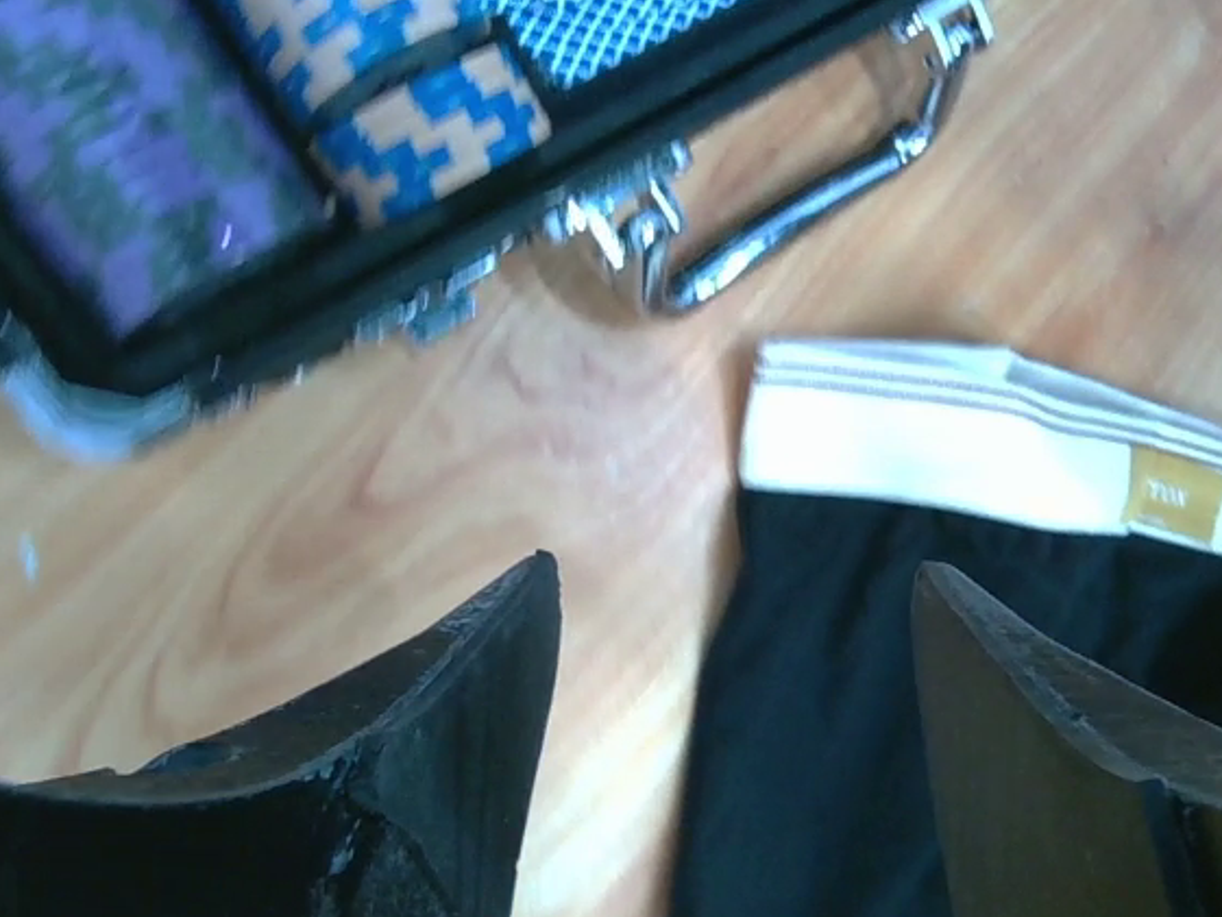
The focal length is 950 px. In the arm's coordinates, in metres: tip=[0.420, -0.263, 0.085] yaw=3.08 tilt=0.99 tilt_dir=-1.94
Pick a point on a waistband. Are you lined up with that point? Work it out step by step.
Waistband: pixel (915, 423)
Where the gripper would land if it went straight down: (599, 554)
Error right in the image: about 0.081 m
Error up in the image: about 0.034 m
Image right, in the arm's axes = (cos(yaw), sin(yaw)) = (cos(3.08), sin(3.08)) = (-0.998, 0.062)
Image up, in the arm's axes = (-sin(yaw), cos(yaw)) = (-0.062, -0.998)
Move = error right * image right + error up * image up = 0.081 * (-0.998, 0.062) + 0.034 * (-0.062, -0.998) = (-0.083, -0.029) m
Target = tip + move = (0.420, -0.263) + (-0.083, -0.029) = (0.337, -0.292) m
Distance to move = sqrt((-0.083)^2 + (-0.029)^2) = 0.088 m
Lined up (within 0.02 m)? 0.088 >= 0.02, so no
